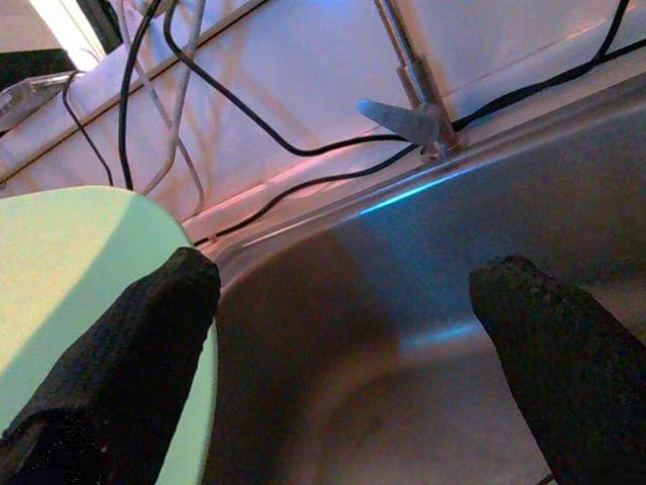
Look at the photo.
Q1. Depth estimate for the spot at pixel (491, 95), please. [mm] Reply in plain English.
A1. Roughly 398 millimeters.

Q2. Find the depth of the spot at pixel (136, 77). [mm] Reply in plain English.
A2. 411 millimeters or so.

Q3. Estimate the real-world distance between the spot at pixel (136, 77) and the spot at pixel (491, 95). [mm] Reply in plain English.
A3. Around 357 millimeters, point to point.

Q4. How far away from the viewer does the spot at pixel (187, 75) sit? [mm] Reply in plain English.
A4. Looks like 386 millimeters.

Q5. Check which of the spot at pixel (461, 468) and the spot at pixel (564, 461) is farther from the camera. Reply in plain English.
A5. The farther one is the spot at pixel (461, 468).

